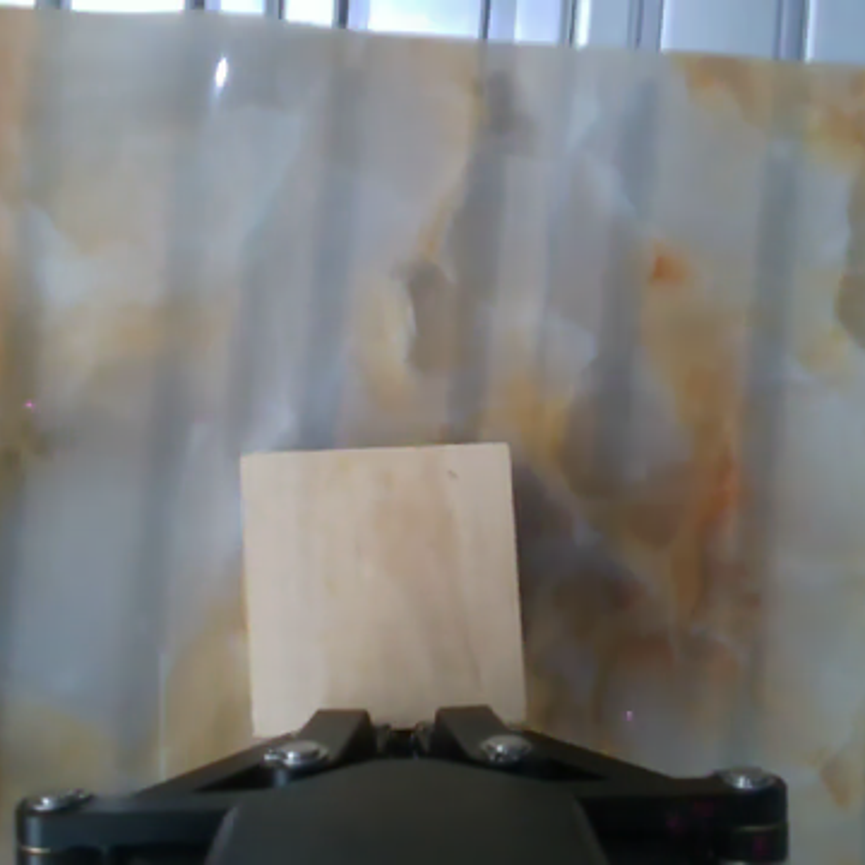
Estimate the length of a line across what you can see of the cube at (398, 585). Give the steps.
Real size ≈ 5.1 cm
Opposite edges: (246, 595), (517, 578)
Apparent size = √((517 − 246)² + (595 − 578)²) = 272 px
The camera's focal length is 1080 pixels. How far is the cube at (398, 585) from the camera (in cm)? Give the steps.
Distance = focal length × real size / apparent size = 1080 × 5.1 / 272 = 20.2 cm
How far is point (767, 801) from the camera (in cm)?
11.7
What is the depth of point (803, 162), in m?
0.294
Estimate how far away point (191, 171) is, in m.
0.291
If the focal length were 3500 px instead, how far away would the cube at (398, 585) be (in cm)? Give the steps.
Distance = focal length × real size / apparent size = 3500 × 5.1 / 272 = 65.6 cm
